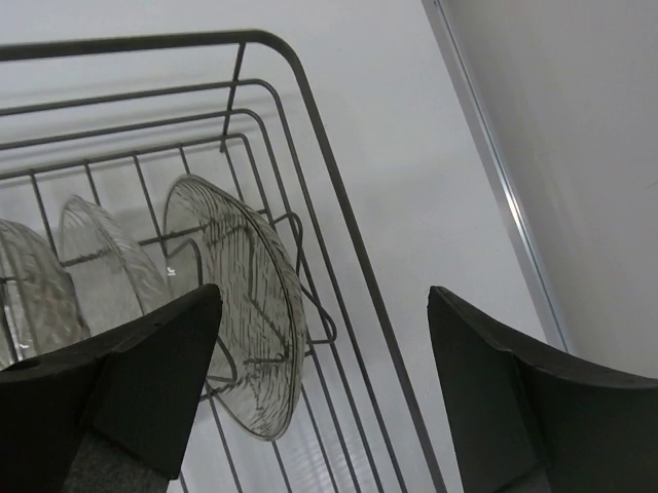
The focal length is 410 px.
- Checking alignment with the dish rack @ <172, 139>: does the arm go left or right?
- Left
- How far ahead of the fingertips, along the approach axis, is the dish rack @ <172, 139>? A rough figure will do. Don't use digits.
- Seven inches
